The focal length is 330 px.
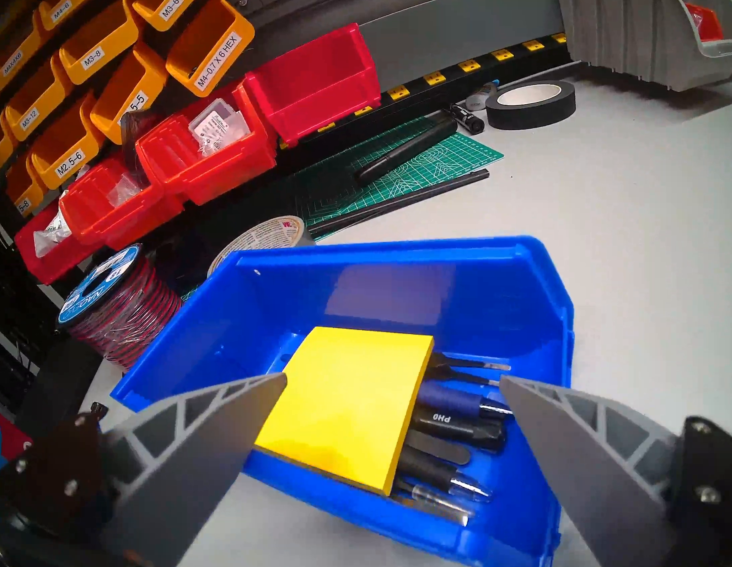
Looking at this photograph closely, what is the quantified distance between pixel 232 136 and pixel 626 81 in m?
0.516

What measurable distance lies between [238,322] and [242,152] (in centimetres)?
14.8

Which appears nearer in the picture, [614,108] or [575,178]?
[575,178]

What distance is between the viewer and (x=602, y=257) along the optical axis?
186 mm

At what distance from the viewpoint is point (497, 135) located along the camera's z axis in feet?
1.211

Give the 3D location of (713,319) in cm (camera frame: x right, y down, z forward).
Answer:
(17.6, 1.8, 12.7)

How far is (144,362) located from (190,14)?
401mm

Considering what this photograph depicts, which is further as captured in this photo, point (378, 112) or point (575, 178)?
point (378, 112)

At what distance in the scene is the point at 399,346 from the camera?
167 millimetres

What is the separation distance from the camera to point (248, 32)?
28.9 cm

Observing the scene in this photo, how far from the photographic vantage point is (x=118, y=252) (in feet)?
0.998

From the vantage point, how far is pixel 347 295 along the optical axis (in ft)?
0.564

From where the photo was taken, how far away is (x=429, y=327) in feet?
0.534

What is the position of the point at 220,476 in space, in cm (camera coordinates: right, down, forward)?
(-3.7, 4.8, 7.6)

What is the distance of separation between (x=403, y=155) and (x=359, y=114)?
0.164m

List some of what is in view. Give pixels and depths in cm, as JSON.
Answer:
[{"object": "blue bin", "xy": [496, 312], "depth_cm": 13.9}]

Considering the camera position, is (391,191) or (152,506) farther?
(391,191)

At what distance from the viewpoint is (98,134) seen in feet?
1.033
